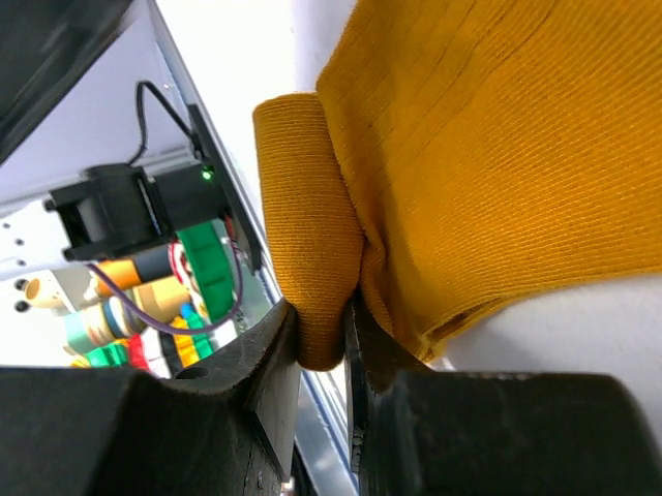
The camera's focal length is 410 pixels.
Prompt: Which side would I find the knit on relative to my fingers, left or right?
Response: right

